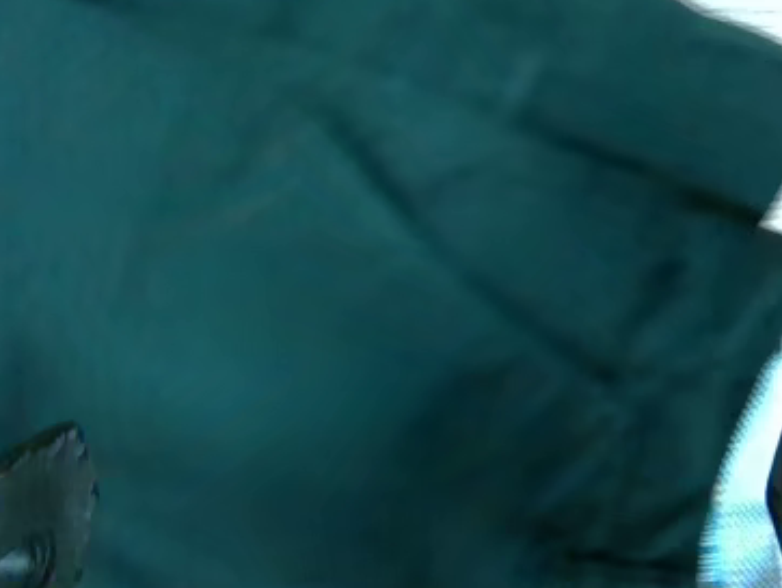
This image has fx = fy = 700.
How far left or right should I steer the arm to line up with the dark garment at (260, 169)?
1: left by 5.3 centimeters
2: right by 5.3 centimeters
1
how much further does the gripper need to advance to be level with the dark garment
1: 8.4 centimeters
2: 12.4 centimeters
2
